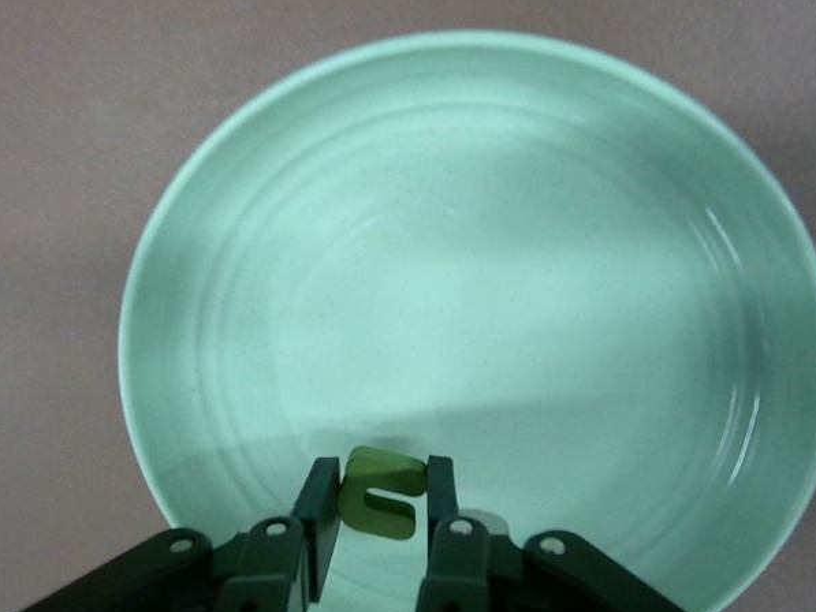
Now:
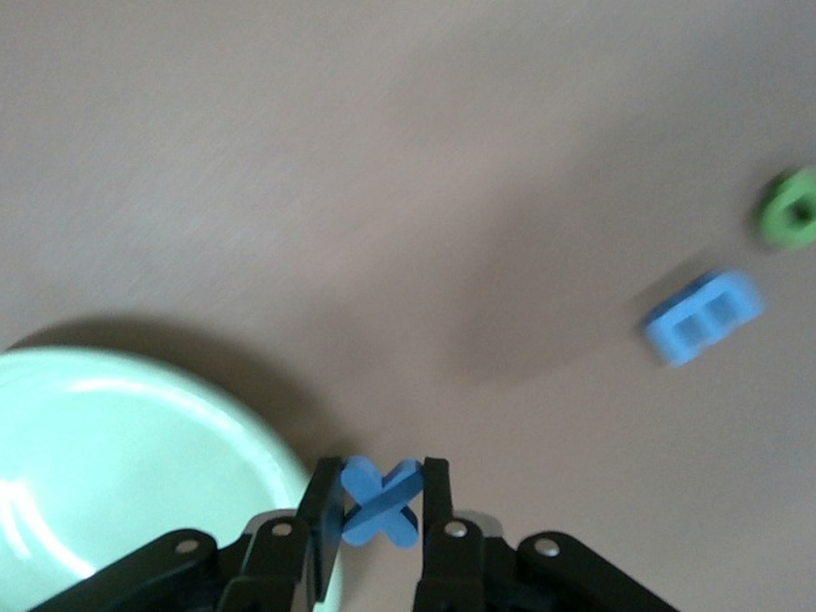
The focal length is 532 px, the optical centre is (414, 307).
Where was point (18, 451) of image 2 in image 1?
[381, 214]
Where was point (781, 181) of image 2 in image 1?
out of view
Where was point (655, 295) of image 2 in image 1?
out of view
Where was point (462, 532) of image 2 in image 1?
on the gripper
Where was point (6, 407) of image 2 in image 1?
[416, 144]
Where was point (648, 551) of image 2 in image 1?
out of view
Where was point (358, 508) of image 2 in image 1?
moved
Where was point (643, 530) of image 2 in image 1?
out of view
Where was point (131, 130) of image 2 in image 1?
out of view
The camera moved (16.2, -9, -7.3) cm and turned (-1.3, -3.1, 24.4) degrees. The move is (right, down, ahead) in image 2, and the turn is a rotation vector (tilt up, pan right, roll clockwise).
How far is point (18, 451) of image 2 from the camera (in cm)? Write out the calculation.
Same point in image 1: (381, 214)
Lens distortion: small
Corrected for the turn = (381, 214) rotated by (1.3, 3.1, -24.4) degrees = (371, 218)
Shift in x = 371 - 18 = 353 px
Pixels from centre = 371 - 414 = -43 px
Depth = (focal length * move right - pixels from centre * move ahead) / shift = (532 * 16.2 - (-43) * (-7.3)) / 353 = (8618.4 - 313.9) / 353 = 8304.5 / 353 = 23.5 cm
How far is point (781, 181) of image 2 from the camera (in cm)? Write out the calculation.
Same point in image 1: out of view, so can't triangulate
Depth by eye ≈ 19.5 cm
